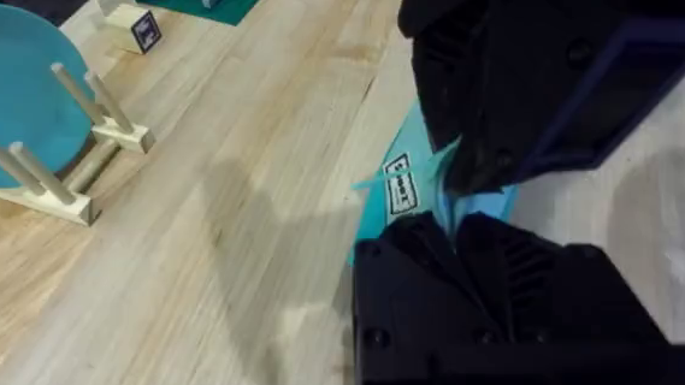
How far back is point x=375, y=25 relative to point x=27, y=290, as seen by the camera?
Answer:
14.0 cm
Measured from the camera, is point x=311, y=88 farther than point x=405, y=321? Return a boolean.
Answer:
True
Please give distance of point x=165, y=331 from point x=405, y=321.
Answer:
18.4 cm
Nearer to camera: point x=594, y=323, or point x=17, y=276?
Answer:
Point x=594, y=323
